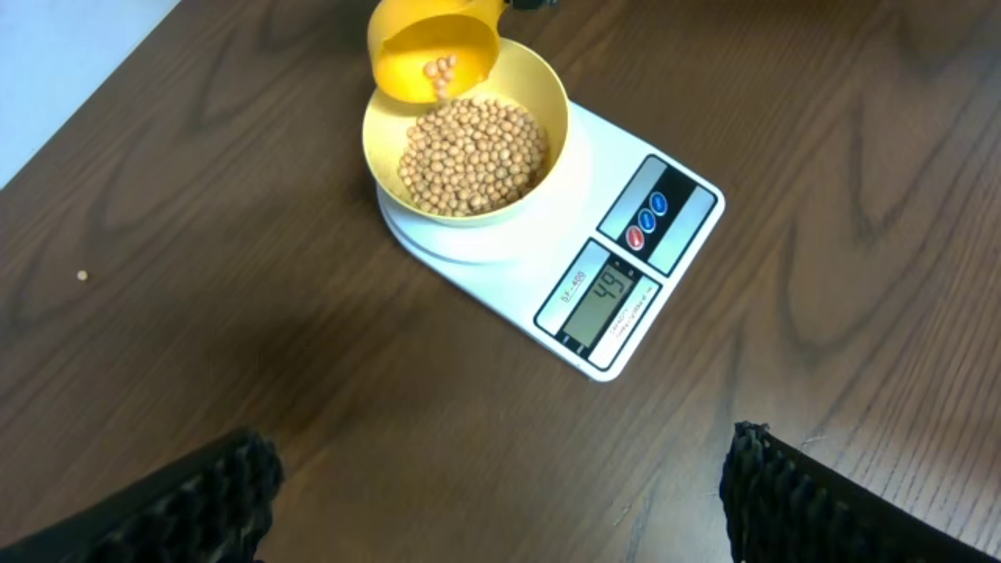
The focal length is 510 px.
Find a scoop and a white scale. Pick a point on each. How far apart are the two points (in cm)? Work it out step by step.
Scoop: pixel (423, 30), depth ≈ 24.6 cm
White scale: pixel (574, 268), depth ≈ 31.9 cm
Offset in the image plane ≈ 14.1 cm
Depth offset = 31.9 - 24.6 = 7.3 cm
Straight-line distance = √(offset in the image plane² + depth offset²) = √(14.1² + 7.3²) = 15.9 cm
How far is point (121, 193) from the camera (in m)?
0.390
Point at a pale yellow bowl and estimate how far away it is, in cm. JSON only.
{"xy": [523, 80], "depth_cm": 31.2}
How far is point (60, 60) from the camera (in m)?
0.392
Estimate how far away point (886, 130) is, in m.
0.353
